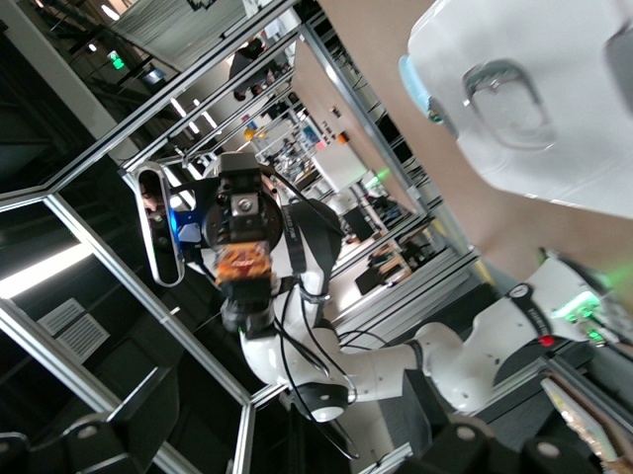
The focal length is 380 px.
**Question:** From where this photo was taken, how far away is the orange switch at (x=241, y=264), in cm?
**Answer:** 33.4 cm.

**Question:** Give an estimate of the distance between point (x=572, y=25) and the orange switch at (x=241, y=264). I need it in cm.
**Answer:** 29.3 cm.

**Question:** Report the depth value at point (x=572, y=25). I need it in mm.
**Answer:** 240 mm.

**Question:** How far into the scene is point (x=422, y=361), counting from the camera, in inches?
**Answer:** 33.9 in.

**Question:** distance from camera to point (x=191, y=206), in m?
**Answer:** 0.353 m.

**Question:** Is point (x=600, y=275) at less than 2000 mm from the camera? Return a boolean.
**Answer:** True

